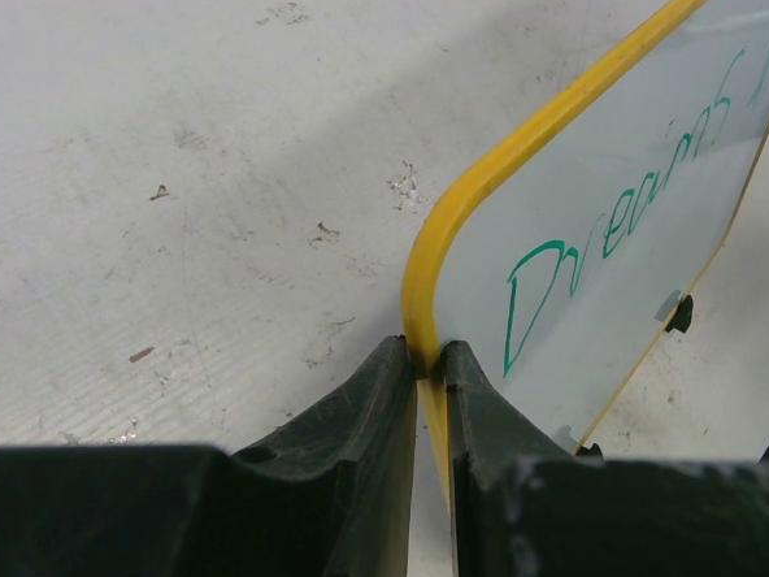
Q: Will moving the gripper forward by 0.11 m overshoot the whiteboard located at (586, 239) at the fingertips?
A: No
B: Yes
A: B
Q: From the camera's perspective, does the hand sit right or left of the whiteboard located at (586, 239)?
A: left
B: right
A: A
